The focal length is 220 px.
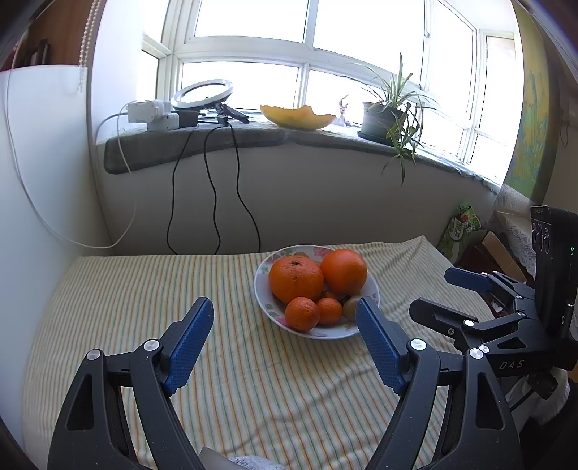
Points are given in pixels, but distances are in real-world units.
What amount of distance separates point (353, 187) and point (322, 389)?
1.591ft

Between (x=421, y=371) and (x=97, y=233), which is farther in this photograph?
(x=97, y=233)

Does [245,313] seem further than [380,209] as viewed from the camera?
No

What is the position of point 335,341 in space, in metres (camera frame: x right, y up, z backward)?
(0.065, -0.130, -0.261)

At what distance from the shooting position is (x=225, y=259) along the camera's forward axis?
1.214 ft

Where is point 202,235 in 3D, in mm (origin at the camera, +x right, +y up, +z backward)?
(-198, 11, -510)

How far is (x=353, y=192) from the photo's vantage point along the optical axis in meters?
0.564

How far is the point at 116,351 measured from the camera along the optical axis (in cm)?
19.3

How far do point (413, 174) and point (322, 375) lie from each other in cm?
60.9

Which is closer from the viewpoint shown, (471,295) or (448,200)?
(471,295)

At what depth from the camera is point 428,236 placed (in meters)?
0.758

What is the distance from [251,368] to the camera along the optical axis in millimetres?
220

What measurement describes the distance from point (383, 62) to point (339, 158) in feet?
3.906

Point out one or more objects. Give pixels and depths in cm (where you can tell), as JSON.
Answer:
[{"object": "grey stone windowsill", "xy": [253, 139], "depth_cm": 42.9}, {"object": "potted spider plant", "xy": [392, 115]}, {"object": "ring light", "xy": [202, 94]}, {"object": "yellow melon rind", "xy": [298, 116], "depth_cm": 42.4}]

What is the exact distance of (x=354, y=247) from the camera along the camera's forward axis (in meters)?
0.434

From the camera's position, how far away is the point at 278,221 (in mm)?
563

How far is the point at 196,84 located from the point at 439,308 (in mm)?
1040

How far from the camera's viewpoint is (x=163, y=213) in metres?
0.454
